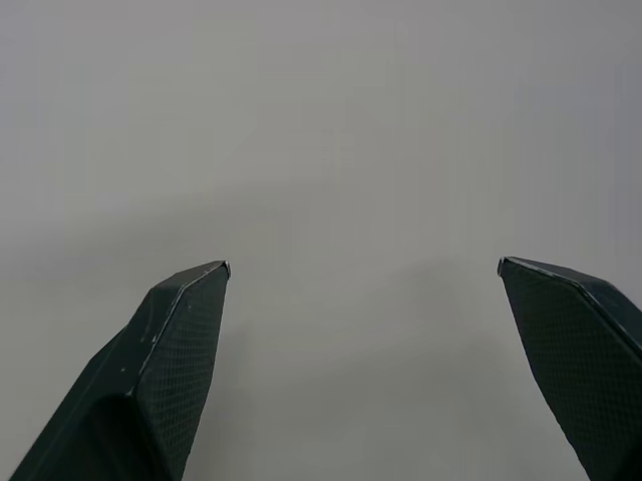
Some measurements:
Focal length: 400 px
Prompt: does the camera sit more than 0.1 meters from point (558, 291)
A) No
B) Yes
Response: A)

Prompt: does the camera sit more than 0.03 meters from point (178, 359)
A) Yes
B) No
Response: A)

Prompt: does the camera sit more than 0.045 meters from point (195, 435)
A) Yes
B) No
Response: A)

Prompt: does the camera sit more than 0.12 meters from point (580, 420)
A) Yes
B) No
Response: B)

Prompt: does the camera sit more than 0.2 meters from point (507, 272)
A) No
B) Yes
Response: A)

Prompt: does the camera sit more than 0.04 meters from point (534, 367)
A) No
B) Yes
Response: B)

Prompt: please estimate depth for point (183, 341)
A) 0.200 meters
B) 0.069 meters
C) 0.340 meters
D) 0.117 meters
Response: B)

